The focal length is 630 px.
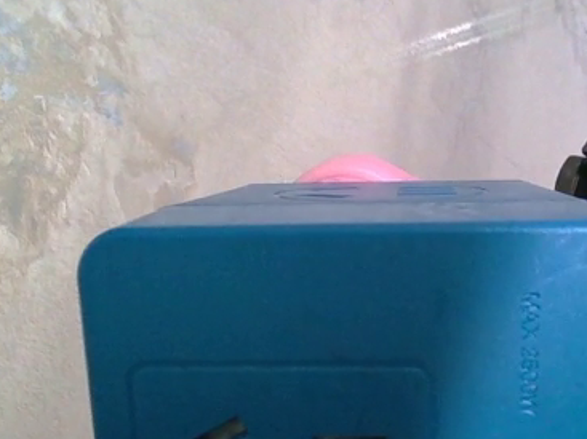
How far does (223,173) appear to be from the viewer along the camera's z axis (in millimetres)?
249

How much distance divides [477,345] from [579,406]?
0.50 inches

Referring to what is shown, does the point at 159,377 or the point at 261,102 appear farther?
the point at 261,102

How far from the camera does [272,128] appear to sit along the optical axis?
0.888 feet

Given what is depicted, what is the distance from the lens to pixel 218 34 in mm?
256

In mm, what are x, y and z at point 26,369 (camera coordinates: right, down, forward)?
(-76, 44, 189)

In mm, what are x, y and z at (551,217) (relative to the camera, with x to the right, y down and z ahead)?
(26, 0, 61)

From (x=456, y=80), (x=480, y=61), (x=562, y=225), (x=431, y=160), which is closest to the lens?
(x=562, y=225)

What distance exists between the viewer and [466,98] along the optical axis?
0.39 metres

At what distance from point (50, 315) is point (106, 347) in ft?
0.46

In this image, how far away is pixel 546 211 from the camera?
0.07 m

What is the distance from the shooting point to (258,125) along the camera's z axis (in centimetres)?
26.5

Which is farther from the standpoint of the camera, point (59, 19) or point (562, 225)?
point (59, 19)

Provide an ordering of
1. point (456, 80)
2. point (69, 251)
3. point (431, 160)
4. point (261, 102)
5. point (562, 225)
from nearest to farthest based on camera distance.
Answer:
point (562, 225)
point (69, 251)
point (261, 102)
point (431, 160)
point (456, 80)

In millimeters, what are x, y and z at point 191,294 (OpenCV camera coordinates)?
(-10, 8, 65)

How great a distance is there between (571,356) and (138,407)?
0.149 feet

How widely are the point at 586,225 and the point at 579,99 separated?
1.813 ft

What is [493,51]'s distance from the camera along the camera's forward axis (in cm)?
42.9

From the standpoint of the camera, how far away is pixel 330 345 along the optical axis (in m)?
0.06

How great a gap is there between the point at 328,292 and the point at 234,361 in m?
0.01

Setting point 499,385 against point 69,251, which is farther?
point 69,251

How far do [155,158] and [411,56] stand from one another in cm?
18.4

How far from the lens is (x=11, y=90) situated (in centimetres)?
19.7
